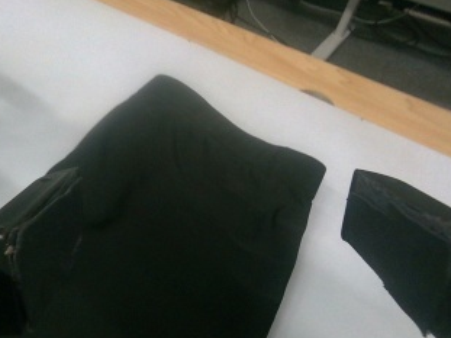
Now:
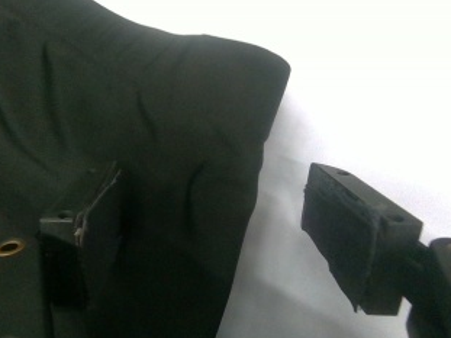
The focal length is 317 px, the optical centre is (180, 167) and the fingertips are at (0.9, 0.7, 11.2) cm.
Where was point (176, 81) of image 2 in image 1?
[271, 165]
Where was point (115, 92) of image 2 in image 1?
[239, 165]
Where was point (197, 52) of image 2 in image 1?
[283, 154]
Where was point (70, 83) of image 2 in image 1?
[217, 158]
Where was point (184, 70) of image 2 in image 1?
[276, 160]
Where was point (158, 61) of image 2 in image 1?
[262, 154]
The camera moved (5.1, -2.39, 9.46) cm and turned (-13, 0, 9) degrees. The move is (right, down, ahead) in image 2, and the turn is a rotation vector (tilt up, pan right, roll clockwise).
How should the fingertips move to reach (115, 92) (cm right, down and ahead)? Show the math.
Same point in image 1: (239, 165)
Lens distortion: small
Corrected for the turn = (239, 165) rotated by (13, 0, -9) degrees = (234, 82)
Disparity in x = 234 − 115 = 119 px
Pixels from centre = 234 − 180 = 54 px
Depth = (focal length × move right − pixels from centre × move ahead) / disparity = (317 × 5.1 − 54 × 9.46) / 119 = (1616.7 − 510.84) / 119 = 1105.86 / 119 = 9.3 cm
Right of the camera = (x − centre x) × depth / focal length = (115 − 180) × 9.3 / 317 = -1.9 cm
Down from the camera = (y − centre y) × depth / focal length = (92 − 167) × 9.3 / 317 = -2.2 cm
Offset = (right, down, depth) − fingertips = (-1.9, -2.2, 9.3) − (0.9, 0.7, 11.2) = (-2.8, -2.9, -1.9) cm
Between the fingers? no
